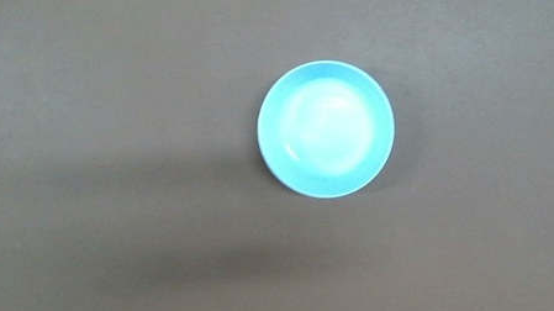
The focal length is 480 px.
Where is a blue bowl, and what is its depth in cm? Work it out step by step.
Pixel: (326, 128)
Opposite edges: (257, 129), (395, 129)
Size in pixels = 395 - 257 = 138 px
True size ~ 12.2 cm
Depth = focal length * true size / size in pixels = 480 * 12.2 / 138 = 42.4 cm
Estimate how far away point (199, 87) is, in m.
0.45
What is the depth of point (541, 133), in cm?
45.7
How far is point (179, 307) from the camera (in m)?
0.50
